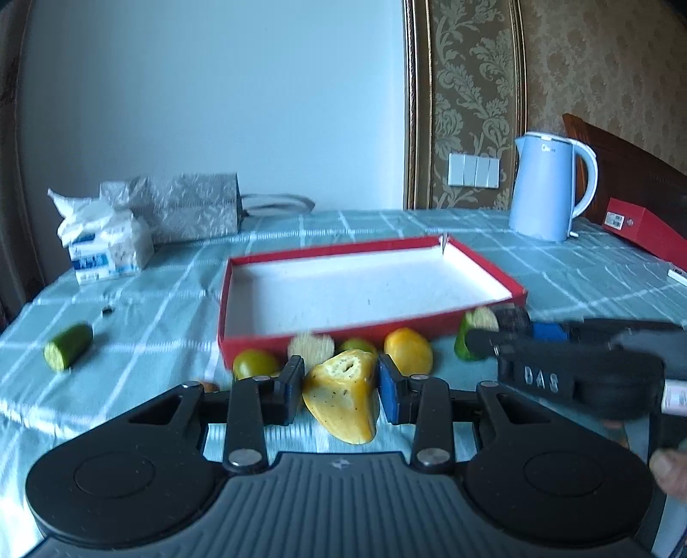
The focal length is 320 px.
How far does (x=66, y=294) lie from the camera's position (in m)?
0.371

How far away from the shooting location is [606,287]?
15.43 inches

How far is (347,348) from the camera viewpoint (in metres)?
0.244

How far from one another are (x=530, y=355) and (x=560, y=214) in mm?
605

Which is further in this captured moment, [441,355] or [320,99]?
[320,99]

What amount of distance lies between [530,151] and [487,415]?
0.697m

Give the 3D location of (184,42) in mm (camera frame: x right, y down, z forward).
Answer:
(-427, -668, 612)

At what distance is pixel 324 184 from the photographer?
85.9 centimetres

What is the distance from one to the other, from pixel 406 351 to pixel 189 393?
19.1cm

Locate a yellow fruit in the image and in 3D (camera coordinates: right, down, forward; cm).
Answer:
[408, 350], at (5.4, 5.1, 24.8)

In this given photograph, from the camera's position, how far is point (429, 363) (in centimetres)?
25.3

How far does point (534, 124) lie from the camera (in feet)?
2.735

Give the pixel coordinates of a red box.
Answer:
(644, 229)

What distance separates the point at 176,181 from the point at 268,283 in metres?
0.313

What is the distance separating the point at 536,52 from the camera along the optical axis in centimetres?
71.9

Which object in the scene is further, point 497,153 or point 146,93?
point 497,153

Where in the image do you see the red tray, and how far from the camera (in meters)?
[365,333], 0.262 meters

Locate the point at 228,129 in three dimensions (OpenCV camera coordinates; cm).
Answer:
(-30.0, -41.8, 75.2)

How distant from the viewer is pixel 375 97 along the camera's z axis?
0.770m

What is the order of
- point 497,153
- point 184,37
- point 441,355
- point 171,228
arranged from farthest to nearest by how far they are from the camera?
point 497,153
point 184,37
point 171,228
point 441,355
